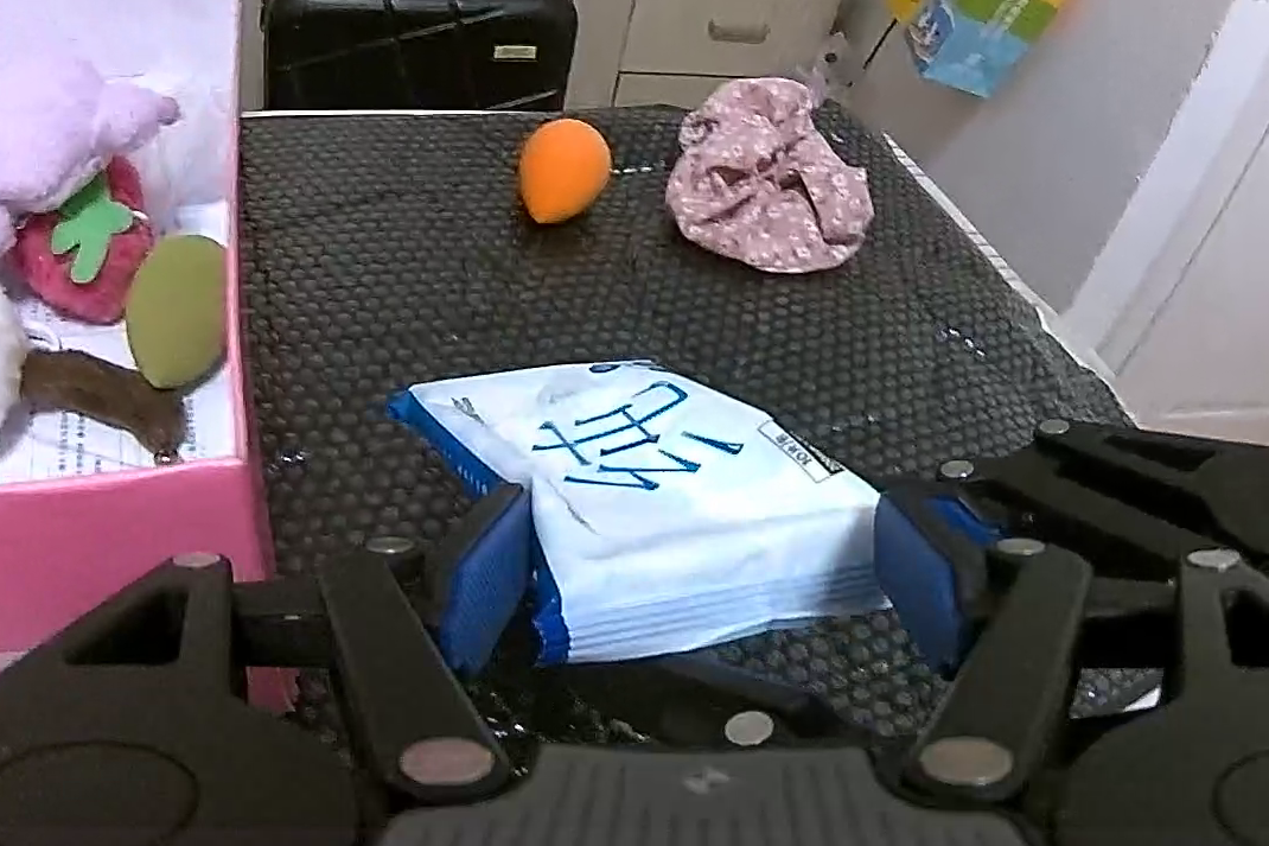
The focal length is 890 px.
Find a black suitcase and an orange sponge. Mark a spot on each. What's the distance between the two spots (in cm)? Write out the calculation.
Black suitcase: pixel (363, 23), depth ≈ 86.8 cm
Orange sponge: pixel (567, 157), depth ≈ 38.9 cm
Offset across the image ≈ 38.0 cm
Depth offset = 86.8 - 38.9 = 47.9 cm
Total distance = √(offset across the image² + depth offset²) = √(38.0² + 47.9²) = 61.1 cm
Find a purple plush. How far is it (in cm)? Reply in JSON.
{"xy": [46, 131], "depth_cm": 23.6}
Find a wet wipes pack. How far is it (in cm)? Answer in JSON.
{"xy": [686, 521], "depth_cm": 14.6}
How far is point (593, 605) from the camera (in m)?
0.138
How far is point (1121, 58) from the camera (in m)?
0.855
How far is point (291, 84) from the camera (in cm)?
88.1
